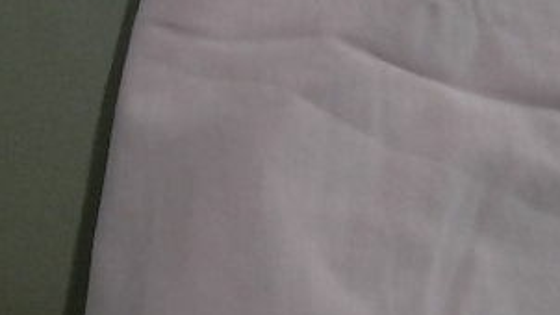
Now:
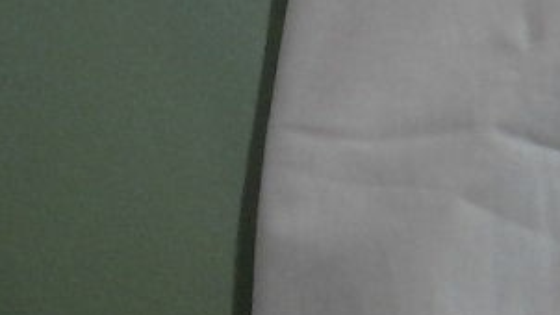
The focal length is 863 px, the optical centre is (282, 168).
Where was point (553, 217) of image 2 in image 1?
[386, 125]
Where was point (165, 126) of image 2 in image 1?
[37, 6]
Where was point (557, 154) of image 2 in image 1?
[396, 69]
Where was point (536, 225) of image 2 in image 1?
[370, 130]
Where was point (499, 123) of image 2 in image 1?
[346, 36]
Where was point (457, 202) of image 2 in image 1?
[299, 102]
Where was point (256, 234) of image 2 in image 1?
[112, 111]
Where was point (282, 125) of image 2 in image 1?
[145, 16]
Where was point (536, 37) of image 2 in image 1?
out of view
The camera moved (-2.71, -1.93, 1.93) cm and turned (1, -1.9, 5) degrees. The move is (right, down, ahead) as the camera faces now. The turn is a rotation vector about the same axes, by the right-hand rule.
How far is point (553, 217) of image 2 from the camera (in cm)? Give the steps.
Match in image 1: (386, 125)
Lens distortion: small
With the camera's turn undone = (386, 125) rotated by (-1, 1.9, -5) degrees = (412, 130)
Shift in x = 412 − 553 = -141 px
Pixels from centre = 412 − 282 = 130 px
Depth = (focal length × move right − pixels from centre × move ahead) ÷ shift = (863 × (-2.71) − 130 × 1.93) ÷ (-141) = (-2338.73 − 250.9) ÷ (-141) = -2589.63 ÷ (-141) = 18.4 cm
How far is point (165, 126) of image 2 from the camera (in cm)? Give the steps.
Match in image 1: (37, 6)
Lens distortion: small
With the camera's turn undone = (37, 6) rotated by (-1, 1.9, -5) degrees = (56, 43)
Shift in x = 56 − 165 = -109 px
Pixels from centre = 56 − 282 = -226 px
Depth = (focal length × move right − pixels from centre × move ahead) ÷ shift = (863 × (-2.71) − (-226) × 1.93) ÷ (-109) = (-2338.73 − (-436.18)) ÷ (-109) = -1902.55 ÷ (-109) = 17.5 cm
